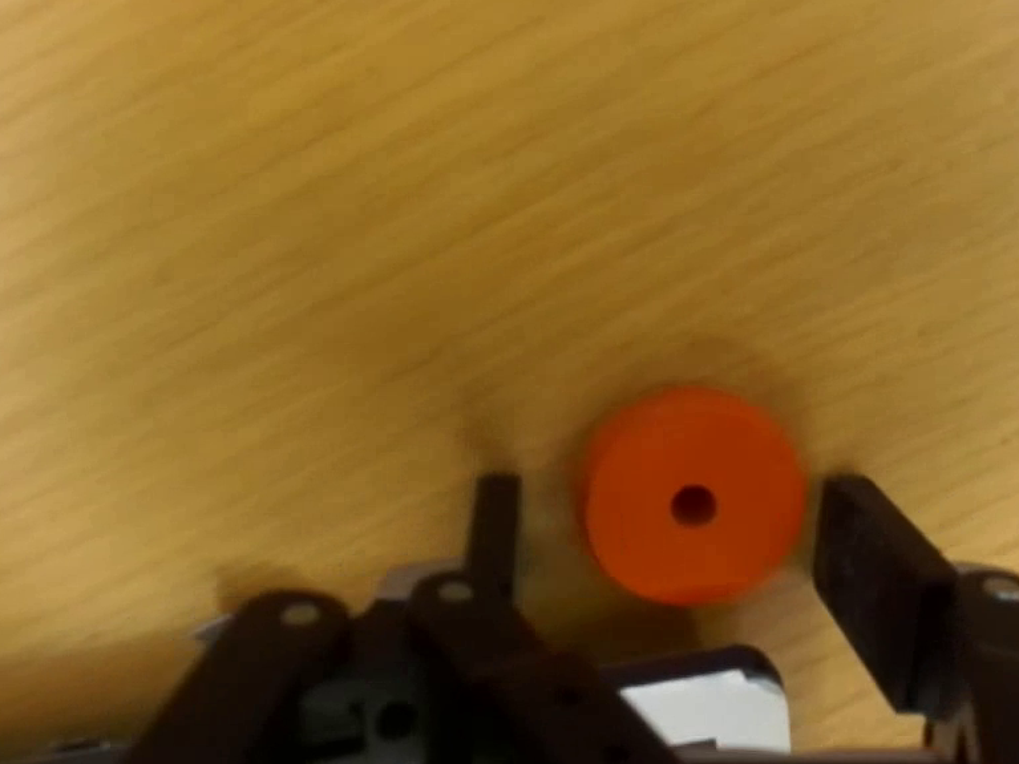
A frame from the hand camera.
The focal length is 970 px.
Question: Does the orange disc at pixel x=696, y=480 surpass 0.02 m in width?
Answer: Yes

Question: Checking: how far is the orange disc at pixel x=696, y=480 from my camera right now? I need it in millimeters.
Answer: 155 mm

